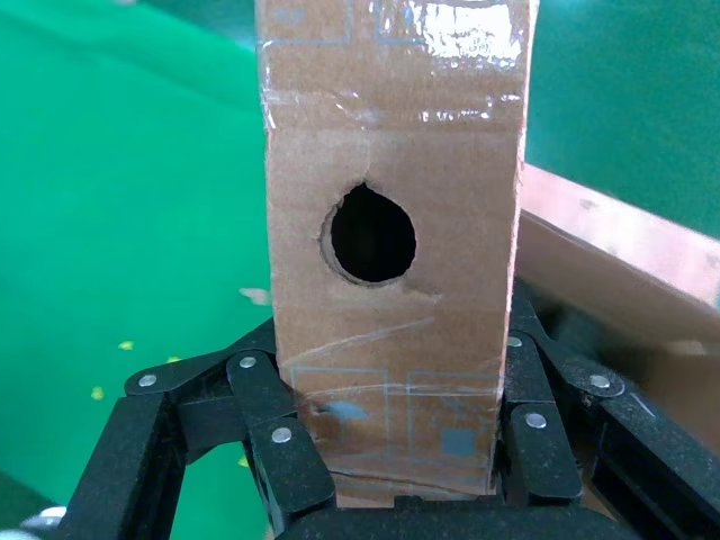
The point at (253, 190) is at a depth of 22.7 inches.
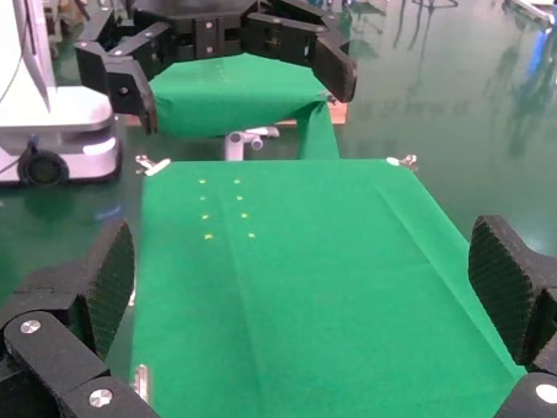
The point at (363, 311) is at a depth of 30.9 inches.
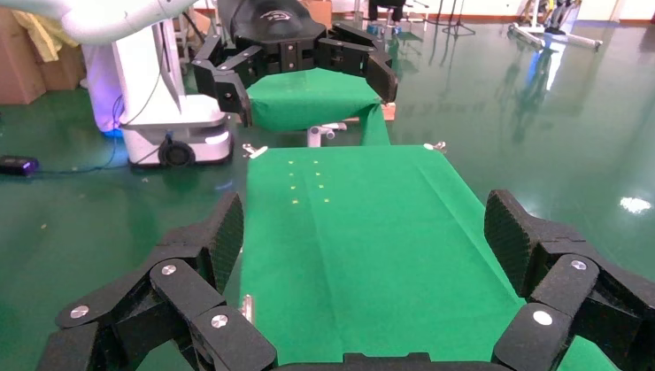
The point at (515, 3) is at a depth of 190.4 inches.
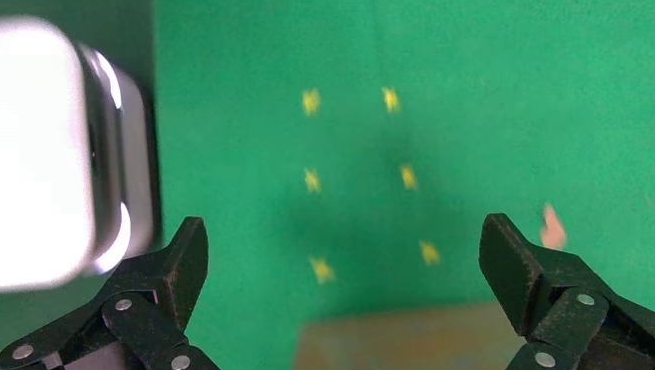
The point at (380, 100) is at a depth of 14.4 inches.
